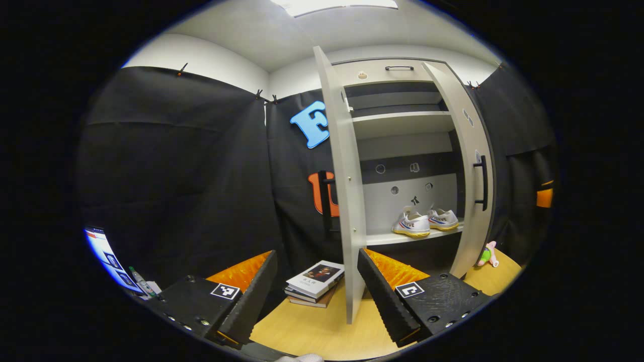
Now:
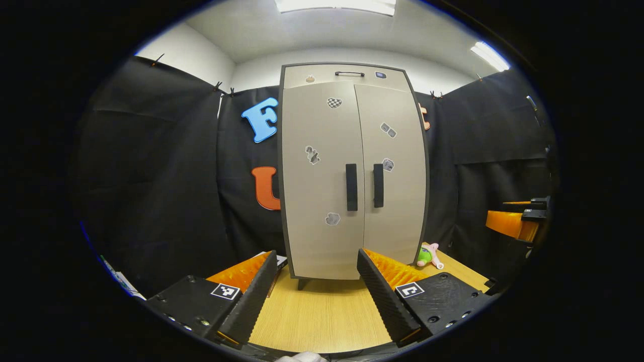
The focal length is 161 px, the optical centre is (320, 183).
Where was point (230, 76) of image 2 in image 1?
[267, 84]
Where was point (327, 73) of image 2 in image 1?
[376, 68]
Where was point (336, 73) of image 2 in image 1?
[386, 68]
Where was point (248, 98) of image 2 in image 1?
[293, 103]
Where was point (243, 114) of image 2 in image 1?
[292, 121]
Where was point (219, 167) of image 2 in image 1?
[272, 175]
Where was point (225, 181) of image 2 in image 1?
[280, 189]
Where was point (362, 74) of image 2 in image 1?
[411, 68]
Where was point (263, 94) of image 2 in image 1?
[308, 98]
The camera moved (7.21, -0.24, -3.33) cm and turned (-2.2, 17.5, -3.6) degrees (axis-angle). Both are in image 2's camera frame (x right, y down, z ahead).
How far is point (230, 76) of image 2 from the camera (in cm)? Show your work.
Same point in image 1: (267, 84)
Lens distortion: too large to triangulate
Depth: about 98.2 cm
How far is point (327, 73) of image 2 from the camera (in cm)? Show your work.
Same point in image 1: (376, 68)
Lens distortion: too large to triangulate
Depth: about 46.9 cm
